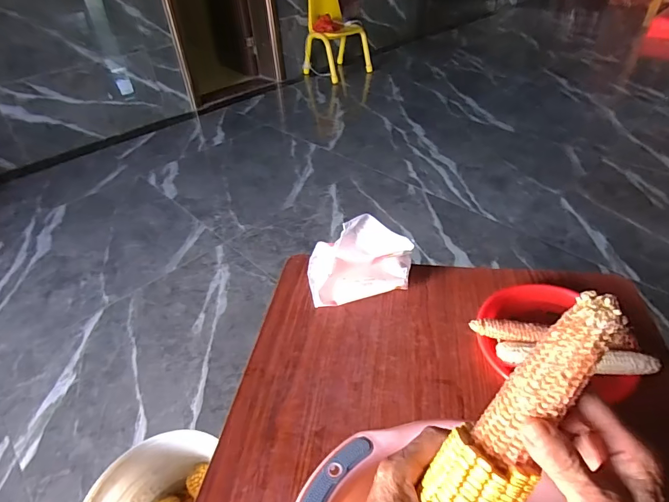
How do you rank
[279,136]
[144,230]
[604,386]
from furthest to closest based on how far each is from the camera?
[279,136] → [144,230] → [604,386]

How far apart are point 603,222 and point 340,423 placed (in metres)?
1.629

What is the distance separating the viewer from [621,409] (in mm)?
523

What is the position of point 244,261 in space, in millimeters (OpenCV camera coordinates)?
(-324, 38, 1467)

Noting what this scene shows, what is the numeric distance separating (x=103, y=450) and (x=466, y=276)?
2.941 ft

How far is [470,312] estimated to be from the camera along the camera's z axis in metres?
0.651

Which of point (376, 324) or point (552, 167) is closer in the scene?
point (376, 324)

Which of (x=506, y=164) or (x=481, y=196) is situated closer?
(x=481, y=196)

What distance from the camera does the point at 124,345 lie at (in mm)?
1177

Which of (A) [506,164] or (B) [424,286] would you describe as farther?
(A) [506,164]

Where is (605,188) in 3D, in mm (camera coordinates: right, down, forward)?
(1246, -289, 1874)

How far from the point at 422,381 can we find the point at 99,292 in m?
1.183

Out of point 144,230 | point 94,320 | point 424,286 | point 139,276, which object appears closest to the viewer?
point 424,286

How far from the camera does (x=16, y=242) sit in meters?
1.498

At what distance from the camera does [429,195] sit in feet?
6.075

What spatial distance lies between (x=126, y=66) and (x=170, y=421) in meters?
2.183

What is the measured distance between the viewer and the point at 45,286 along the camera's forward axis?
132.6 cm

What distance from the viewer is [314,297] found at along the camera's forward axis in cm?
67.0

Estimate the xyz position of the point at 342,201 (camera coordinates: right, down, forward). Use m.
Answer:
(0.034, -0.214, 1.761)

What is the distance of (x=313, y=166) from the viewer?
6.869 feet

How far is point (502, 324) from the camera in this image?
0.571 m

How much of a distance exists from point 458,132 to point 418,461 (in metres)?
2.429

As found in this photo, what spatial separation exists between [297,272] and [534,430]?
529 mm
